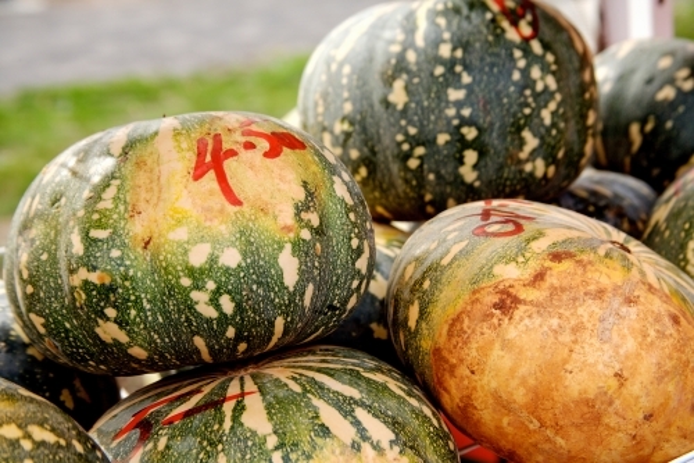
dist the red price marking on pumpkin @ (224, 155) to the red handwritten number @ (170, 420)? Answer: 7.5 inches
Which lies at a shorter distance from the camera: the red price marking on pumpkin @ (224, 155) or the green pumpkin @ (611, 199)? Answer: The red price marking on pumpkin
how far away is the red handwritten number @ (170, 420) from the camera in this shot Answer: 38.0 inches
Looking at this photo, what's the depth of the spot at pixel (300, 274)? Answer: 38.5 inches
